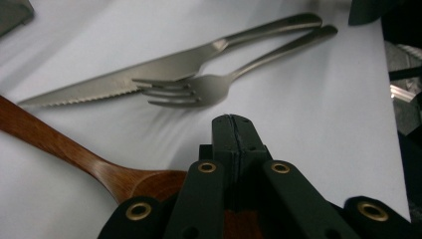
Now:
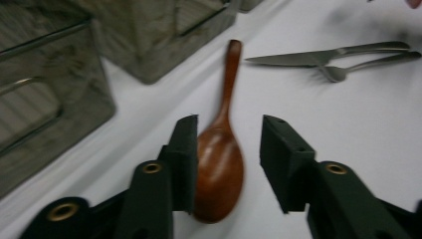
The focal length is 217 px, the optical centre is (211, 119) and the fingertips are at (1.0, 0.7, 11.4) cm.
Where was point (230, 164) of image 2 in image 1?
out of view
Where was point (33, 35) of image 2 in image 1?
out of view
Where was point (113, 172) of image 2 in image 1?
out of view
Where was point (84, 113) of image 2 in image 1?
out of view
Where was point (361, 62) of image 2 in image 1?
[253, 58]
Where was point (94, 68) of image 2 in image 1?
out of view
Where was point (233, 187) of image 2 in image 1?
out of view
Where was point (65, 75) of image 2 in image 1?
out of view
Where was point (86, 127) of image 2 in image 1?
out of view
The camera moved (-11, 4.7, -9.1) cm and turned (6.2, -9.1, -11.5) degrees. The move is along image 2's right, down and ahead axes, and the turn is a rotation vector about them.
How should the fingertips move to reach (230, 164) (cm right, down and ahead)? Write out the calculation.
In image 1: out of view, so can't triangulate
Depth by eye ≈ 13.9 cm
Right of the camera = (x - centre x) * depth / focal length = (230 - 211) * 13.9 / 217 = 1.2 cm
Down from the camera = (y - centre y) * depth / focal length = (164 - 119) * 13.9 / 217 = 2.9 cm
Offset = (right, down, depth) - fingertips = (1.2, 2.9, 13.9) - (1.0, 0.7, 11.4) = (0.2, 2.2, 2.5) cm
Would the fingertips close on that exact spot? no
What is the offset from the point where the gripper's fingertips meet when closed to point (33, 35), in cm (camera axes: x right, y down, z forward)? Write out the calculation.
In image 1: out of view, so can't triangulate
Depth by eye ≈ 18.1 cm
Right of the camera ≈ -15.0 cm
Down from the camera ≈ -7.1 cm
Offset = (right, down, depth) - fingertips = (-15.0, -7.1, 18.1) - (1.0, 0.7, 11.4) = (-16.0, -7.8, 6.7) cm
Would the fingertips close on that exact spot? no
